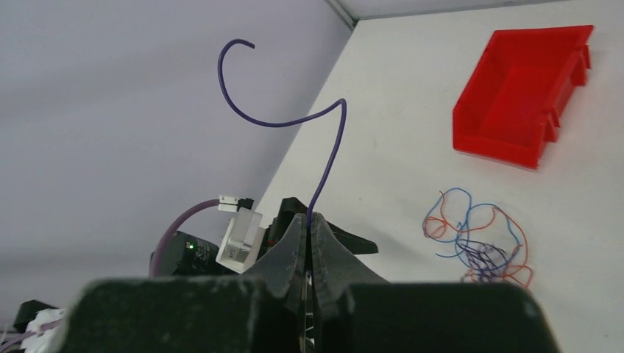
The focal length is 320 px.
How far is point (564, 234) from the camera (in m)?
0.390
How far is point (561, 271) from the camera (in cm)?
37.9
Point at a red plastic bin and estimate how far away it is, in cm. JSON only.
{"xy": [529, 73], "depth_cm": 48.6}
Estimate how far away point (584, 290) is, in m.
0.360
